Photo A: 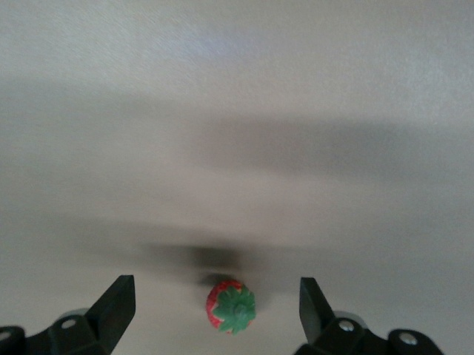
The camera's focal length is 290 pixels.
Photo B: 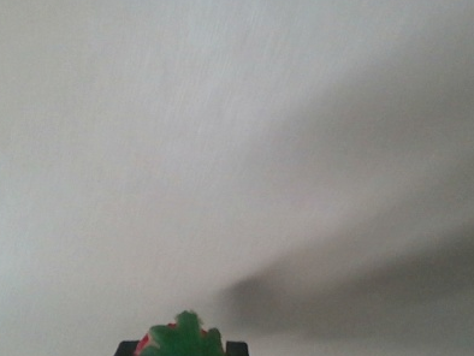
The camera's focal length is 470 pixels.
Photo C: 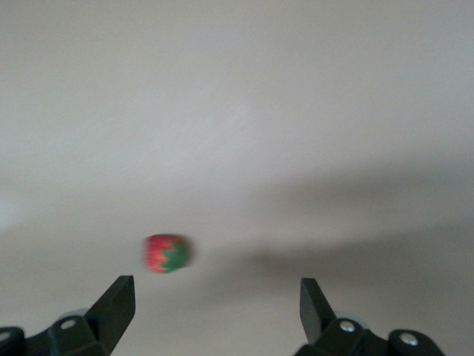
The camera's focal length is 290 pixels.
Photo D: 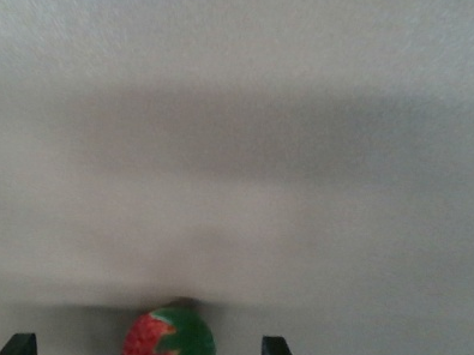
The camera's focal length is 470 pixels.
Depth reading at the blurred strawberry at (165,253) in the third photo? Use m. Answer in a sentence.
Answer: The picture puts the blurred strawberry at (165,253) in the third photo at a depth of 0.258 metres.
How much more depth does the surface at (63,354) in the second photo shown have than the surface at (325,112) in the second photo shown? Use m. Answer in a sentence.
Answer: Relative to the surface at (325,112) in the second photo shown, the surface at (63,354) in the second photo shown is further back by 0.058 metres.
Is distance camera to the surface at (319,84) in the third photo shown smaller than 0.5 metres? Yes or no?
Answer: Yes.
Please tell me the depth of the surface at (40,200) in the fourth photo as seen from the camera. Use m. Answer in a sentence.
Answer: The range from the camera to the surface at (40,200) in the fourth photo is 0.157 metres.
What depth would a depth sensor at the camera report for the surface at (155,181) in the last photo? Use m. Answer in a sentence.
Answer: The camera sees the surface at (155,181) in the last photo at a depth of 0.160 metres.
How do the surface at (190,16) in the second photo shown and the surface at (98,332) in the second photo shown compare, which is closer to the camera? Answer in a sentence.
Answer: The surface at (190,16) in the second photo shown and the surface at (98,332) in the second photo shown differ in depth, and the closer of them is the surface at (190,16) in the second photo shown.
